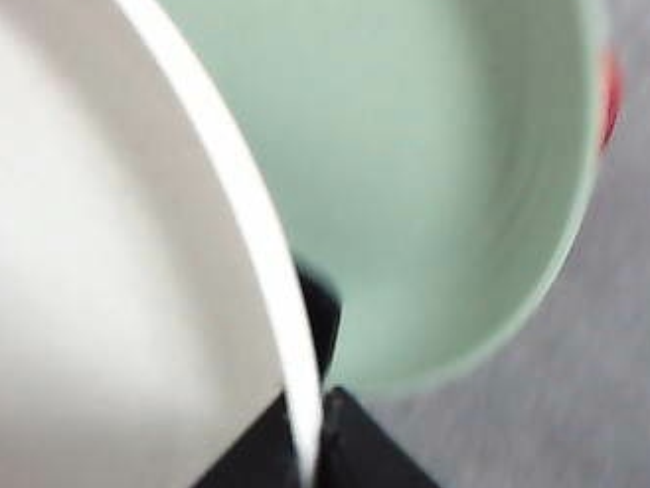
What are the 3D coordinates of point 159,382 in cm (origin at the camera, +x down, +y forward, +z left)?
(2.3, 14.9, 2.8)

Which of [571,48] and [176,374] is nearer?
[176,374]

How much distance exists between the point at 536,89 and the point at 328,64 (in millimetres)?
71

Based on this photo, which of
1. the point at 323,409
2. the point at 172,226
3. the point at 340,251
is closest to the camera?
the point at 323,409

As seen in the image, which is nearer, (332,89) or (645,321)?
(332,89)

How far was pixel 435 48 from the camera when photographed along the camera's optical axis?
9.50 inches

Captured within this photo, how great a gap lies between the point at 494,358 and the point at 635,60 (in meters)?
0.19

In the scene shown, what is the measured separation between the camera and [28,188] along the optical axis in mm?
151

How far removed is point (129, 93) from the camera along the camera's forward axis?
0.14 metres

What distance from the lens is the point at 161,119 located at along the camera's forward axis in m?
0.14

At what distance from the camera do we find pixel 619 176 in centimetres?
38.8

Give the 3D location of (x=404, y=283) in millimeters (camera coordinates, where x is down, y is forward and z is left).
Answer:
(12, 277, -24)

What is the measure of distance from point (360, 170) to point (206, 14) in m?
0.07

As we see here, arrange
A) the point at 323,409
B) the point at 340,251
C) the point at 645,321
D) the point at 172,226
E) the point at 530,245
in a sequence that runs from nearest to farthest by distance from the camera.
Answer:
1. the point at 323,409
2. the point at 172,226
3. the point at 530,245
4. the point at 340,251
5. the point at 645,321

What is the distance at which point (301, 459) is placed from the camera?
0.367 feet

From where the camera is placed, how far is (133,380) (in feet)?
0.50

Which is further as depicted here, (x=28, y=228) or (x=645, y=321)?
(x=645, y=321)

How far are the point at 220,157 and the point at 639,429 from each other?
0.844 feet

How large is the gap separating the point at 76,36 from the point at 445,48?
0.411 feet

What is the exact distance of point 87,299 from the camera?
0.496ft

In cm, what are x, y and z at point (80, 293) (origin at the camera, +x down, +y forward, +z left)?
(0.8, 15.2, 4.2)

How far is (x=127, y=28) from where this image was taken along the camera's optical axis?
4.89 inches

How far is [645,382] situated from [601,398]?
19mm
